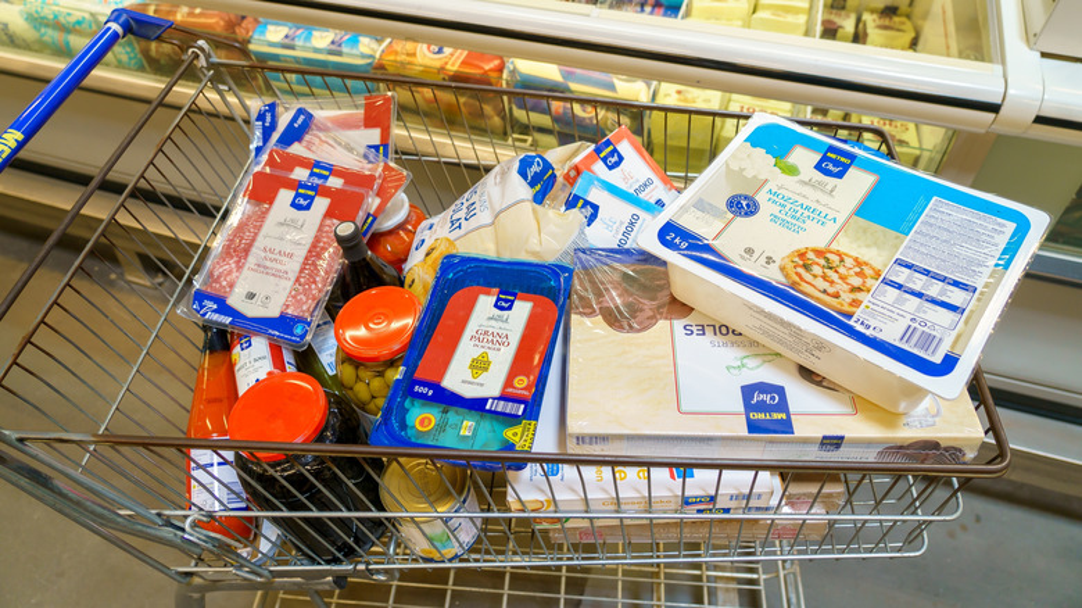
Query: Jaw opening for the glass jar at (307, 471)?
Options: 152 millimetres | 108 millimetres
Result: 108 millimetres
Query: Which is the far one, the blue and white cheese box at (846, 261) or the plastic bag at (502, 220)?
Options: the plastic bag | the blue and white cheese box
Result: the plastic bag
